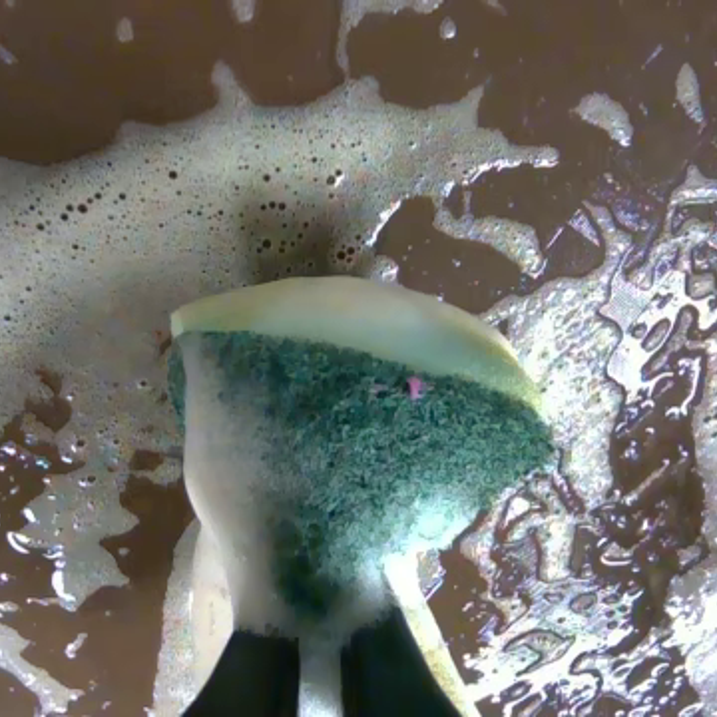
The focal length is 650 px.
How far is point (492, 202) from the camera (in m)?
0.11
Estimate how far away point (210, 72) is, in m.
0.09
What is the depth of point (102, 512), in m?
0.12
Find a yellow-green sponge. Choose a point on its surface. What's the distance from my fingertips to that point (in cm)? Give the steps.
Where the fingertips would meet: at (321, 588), depth ≈ 9.5 cm
Yellow-green sponge: at (357, 449), depth ≈ 8.0 cm
Forward = object depth - fingertip depth = 8.0 - 9.5 = -1.5 cm
Right of the fingertips ≈ 0.5 cm
Down from the fingertips ≈ -2.3 cm
Distance = sqrt(forward^2 + right^2 + down^2) = sqrt((-1.5)^2 + 0.5^2 + (-2.3)^2) = 2.8 cm
